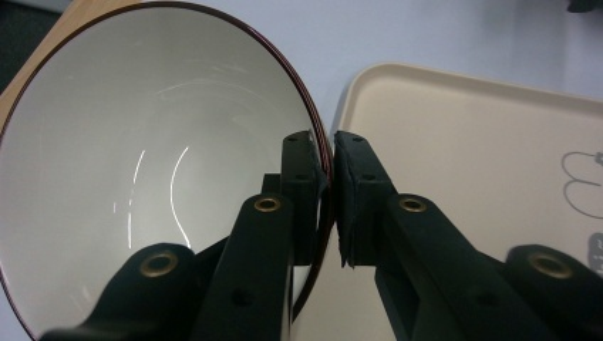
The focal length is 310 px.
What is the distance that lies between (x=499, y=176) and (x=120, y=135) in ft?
0.790

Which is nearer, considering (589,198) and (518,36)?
(589,198)

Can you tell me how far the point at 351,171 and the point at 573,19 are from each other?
0.317 m

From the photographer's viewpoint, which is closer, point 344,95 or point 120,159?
point 120,159

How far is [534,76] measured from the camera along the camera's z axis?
25.0cm

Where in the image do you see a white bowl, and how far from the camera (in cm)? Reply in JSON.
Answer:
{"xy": [142, 141], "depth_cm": 15.2}

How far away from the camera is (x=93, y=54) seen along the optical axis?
13.5cm

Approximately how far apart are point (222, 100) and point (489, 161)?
193 mm

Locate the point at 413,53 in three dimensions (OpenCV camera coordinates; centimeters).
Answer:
(9.7, -10.2, 26.7)

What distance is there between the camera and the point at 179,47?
13.5 centimetres

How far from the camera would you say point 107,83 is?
142 millimetres

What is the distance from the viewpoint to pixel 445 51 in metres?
0.266

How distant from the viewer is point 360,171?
0.285 feet

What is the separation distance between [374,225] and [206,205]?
9.2cm

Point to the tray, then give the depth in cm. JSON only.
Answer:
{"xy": [462, 141], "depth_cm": 23.1}

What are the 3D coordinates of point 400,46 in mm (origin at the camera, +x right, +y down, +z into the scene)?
(87, -110, 271)

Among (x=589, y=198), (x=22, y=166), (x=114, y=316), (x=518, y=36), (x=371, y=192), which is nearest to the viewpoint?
(x=114, y=316)

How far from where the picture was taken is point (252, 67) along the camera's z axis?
0.124 meters

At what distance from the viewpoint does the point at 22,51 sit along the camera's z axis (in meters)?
1.228
